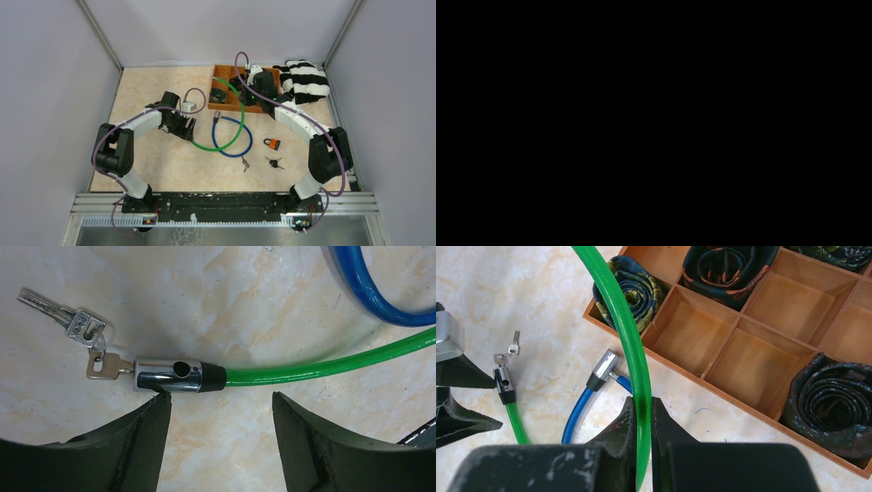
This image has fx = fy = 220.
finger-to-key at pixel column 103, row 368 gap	0.074m
